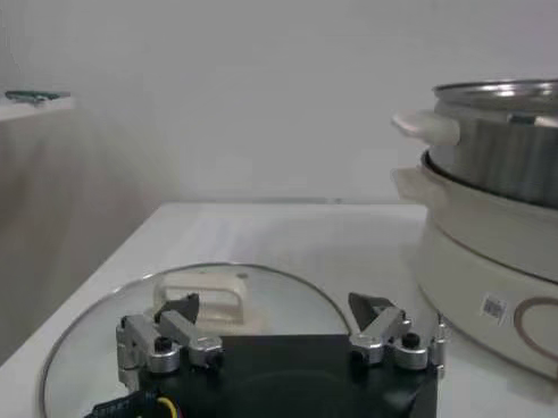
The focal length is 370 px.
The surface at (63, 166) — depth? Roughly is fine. 718 mm
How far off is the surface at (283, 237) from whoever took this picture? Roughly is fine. 572 mm
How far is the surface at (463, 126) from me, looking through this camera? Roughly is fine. 310 mm
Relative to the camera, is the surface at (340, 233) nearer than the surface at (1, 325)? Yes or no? Yes
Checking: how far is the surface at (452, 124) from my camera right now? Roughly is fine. 319 mm
